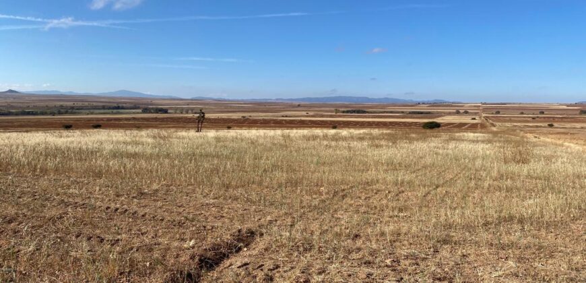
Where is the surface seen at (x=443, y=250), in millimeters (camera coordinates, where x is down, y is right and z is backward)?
(1561, 2147, -5777)

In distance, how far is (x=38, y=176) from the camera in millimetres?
10914

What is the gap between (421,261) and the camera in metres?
5.37

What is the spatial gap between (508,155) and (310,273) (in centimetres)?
1617

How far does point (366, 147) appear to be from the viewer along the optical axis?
71.9 feet

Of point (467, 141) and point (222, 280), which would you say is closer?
point (222, 280)

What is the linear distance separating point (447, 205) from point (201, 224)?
526 cm

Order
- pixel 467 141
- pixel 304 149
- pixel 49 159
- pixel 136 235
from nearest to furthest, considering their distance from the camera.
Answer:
pixel 136 235, pixel 49 159, pixel 304 149, pixel 467 141

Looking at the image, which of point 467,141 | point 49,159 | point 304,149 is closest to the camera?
point 49,159

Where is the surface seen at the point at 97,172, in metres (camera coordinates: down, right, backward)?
(0.91, -5.71, -11.82)

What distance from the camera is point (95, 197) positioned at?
859cm

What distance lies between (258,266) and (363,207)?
399 cm

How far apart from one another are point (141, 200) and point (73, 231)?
7.17 ft

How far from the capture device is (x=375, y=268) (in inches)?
201

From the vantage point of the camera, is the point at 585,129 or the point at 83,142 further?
the point at 585,129

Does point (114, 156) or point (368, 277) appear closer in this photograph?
point (368, 277)

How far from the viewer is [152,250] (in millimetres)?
5684

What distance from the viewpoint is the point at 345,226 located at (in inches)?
276

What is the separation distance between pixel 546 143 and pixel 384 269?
29.8 metres

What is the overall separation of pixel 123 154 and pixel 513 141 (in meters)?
27.1

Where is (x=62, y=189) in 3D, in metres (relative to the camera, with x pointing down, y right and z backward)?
(1.09, -5.29, -9.29)

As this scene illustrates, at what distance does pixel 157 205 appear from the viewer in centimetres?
812

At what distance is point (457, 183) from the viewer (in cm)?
1136
